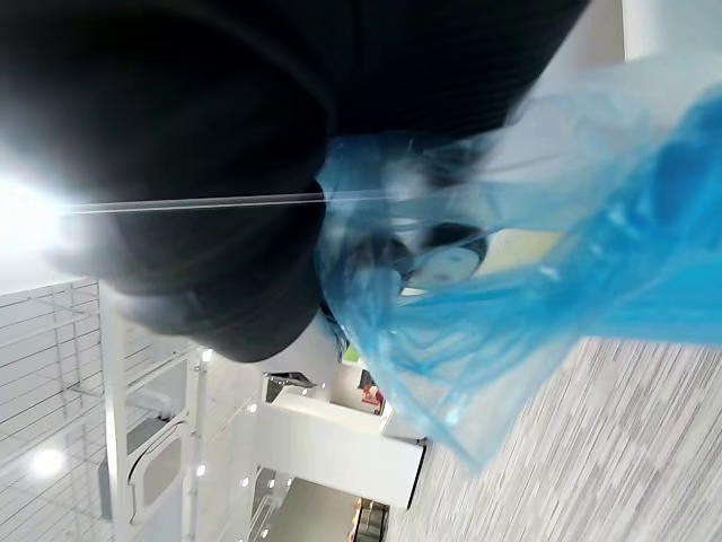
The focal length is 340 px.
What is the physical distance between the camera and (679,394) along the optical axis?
90.8 centimetres

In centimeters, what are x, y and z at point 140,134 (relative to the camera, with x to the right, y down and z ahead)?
(-7.2, -5.1, 11.6)

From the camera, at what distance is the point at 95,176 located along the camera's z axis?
0.121 meters

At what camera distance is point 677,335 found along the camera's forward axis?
0.610 feet

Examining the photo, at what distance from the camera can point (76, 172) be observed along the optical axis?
0.119m

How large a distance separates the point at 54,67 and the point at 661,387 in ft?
4.467

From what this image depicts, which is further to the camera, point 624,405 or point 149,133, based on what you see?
point 624,405

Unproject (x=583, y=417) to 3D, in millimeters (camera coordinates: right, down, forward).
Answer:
(868, 489, 1261)

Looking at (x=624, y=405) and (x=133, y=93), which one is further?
(x=624, y=405)

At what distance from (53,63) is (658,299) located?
27.1 cm

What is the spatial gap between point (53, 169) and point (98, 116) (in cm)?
2.8

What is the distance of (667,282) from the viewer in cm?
17.6

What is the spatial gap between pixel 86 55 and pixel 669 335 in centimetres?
28.5

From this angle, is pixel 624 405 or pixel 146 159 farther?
pixel 624 405

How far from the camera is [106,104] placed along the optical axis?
4.23 inches

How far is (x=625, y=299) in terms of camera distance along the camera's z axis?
17.9 centimetres

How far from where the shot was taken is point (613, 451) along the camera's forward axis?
109.0 centimetres

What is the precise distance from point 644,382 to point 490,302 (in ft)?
3.990

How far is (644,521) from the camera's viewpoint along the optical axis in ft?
3.011

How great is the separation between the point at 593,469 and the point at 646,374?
15.06 inches

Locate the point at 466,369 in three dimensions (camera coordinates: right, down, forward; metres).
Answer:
(0.066, 0.048, 0.192)
